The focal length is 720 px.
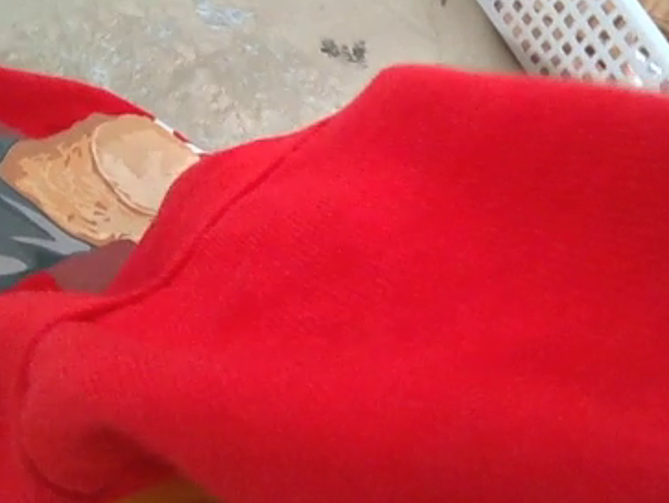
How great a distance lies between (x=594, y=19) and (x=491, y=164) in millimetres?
356

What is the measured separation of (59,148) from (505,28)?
0.982 ft

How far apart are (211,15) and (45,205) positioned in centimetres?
15.8

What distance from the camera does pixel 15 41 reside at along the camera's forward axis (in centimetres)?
30.7

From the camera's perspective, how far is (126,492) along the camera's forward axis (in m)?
0.08

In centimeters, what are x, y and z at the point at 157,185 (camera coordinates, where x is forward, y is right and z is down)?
(27.4, -6.7, -2.6)

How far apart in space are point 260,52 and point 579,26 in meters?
0.18

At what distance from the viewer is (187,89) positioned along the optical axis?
0.34 meters

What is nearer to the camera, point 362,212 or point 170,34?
point 362,212

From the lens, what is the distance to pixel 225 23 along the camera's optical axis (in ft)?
1.20

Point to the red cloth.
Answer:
[553,297]

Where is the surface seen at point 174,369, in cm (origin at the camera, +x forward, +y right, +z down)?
(7.0, -1.5, 1.1)

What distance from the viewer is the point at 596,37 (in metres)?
0.39

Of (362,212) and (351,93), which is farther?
(351,93)

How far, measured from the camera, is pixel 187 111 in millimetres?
333

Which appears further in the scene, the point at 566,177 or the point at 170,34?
the point at 170,34

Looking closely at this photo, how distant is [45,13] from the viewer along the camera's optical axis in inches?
12.57

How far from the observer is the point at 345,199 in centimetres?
7.8
